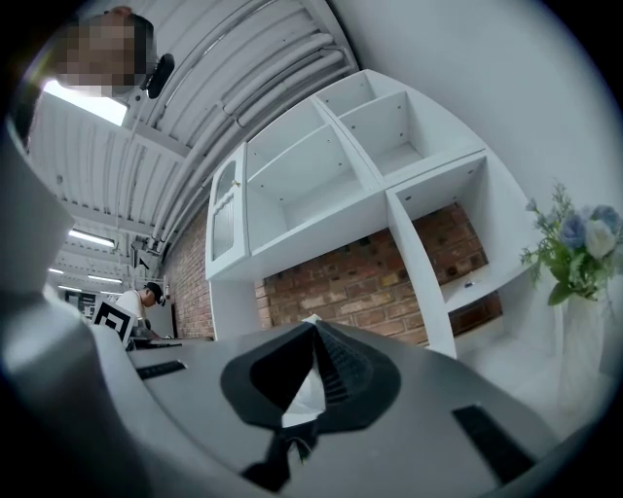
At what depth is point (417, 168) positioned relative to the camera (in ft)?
0.806

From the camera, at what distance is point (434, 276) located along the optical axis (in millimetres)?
207

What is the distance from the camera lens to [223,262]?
468mm

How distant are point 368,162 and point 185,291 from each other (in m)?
2.150

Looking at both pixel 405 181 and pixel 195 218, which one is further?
pixel 195 218

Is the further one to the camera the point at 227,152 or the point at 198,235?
the point at 198,235

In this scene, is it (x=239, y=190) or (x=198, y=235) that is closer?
(x=239, y=190)

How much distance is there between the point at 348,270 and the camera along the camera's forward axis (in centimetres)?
57.7

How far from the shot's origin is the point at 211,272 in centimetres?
50.3

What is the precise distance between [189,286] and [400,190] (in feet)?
6.621

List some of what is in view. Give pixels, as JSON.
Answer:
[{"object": "person", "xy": [147, 297]}, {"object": "tissue", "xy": [309, 384]}]

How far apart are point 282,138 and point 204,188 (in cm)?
130.4

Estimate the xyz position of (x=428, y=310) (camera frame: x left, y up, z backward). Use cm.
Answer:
(-25.6, -13.7, -27.0)

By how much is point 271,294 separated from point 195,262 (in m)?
1.239

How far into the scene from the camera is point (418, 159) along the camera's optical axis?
449 mm

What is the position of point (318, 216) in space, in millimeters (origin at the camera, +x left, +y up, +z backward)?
(-9, 79, -336)

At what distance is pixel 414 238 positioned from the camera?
0.238m

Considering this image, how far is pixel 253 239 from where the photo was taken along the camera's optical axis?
1.508ft
